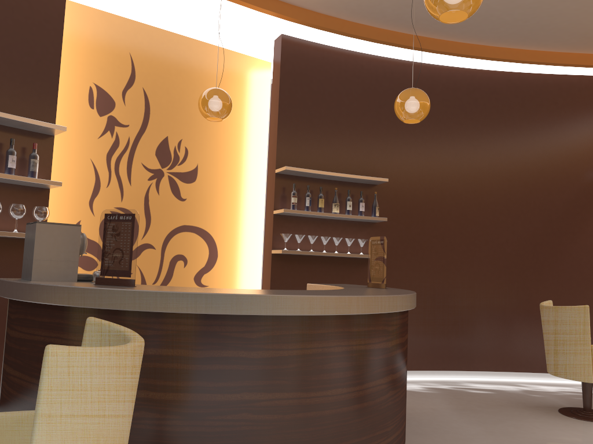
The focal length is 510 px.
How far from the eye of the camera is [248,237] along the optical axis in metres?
6.17

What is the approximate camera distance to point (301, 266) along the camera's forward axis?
5.60 metres

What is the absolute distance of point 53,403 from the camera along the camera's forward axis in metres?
1.29

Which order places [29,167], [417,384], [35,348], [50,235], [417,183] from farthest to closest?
[417,183], [417,384], [29,167], [50,235], [35,348]

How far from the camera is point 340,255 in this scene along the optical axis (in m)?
5.51

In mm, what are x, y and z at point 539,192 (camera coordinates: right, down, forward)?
(2994, -368, 6330)

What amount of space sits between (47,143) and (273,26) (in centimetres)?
275

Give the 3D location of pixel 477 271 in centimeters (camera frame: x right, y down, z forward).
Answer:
(218, 60, 619)

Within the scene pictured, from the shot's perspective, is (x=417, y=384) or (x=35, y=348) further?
(x=417, y=384)

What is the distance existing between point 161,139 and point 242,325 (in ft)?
11.8

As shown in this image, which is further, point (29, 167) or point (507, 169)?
point (507, 169)

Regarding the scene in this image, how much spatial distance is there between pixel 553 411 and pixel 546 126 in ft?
11.3

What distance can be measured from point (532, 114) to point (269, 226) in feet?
11.9

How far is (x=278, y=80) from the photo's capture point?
5.64 metres

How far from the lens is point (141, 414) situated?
2.44 m

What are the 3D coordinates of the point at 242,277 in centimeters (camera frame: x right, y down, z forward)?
(-64, 66, 610)

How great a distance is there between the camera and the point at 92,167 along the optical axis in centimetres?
517

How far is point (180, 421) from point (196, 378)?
0.21m

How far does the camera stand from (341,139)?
19.3 feet

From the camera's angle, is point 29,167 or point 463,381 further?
point 463,381

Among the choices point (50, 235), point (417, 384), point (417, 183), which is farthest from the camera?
point (417, 183)

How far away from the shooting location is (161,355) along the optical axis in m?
2.46

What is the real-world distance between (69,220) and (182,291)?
3036mm
